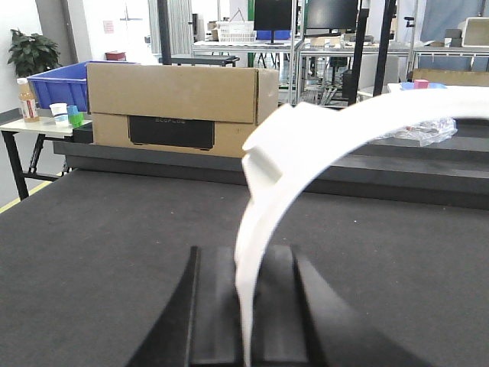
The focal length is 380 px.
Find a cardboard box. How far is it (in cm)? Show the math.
Location: (194, 110)
Opposite edges: (180, 151), (183, 66)
Size in the image = sqrt((183 - 180)^2 + (151 - 66)^2) = 85 px
Real size ≈ 21.5 cm
Distance = focal length * real size / size in the image = 380 * 21.5 / 85 = 96.1 cm
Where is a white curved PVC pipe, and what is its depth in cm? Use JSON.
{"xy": [299, 141], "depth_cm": 9.7}
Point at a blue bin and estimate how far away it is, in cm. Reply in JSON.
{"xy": [62, 84], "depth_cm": 163.9}
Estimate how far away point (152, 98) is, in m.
0.956
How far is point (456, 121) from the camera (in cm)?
142.6
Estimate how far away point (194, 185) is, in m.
0.966
